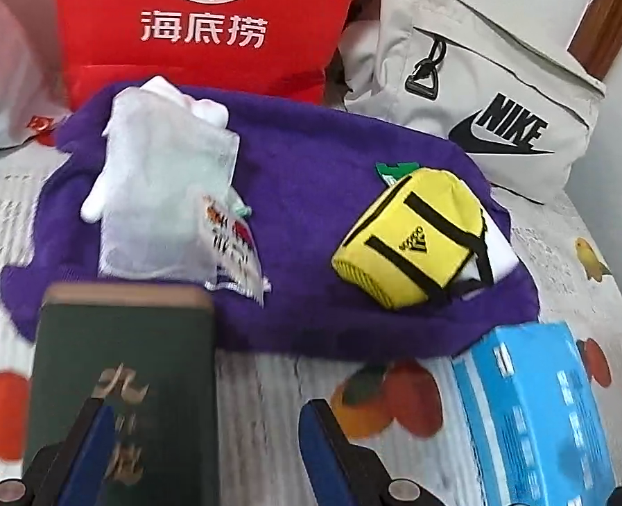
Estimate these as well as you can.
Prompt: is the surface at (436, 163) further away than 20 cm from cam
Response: Yes

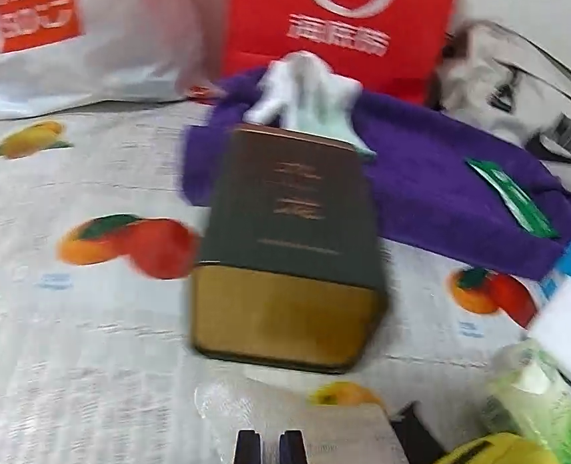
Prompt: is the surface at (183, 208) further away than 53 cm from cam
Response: No

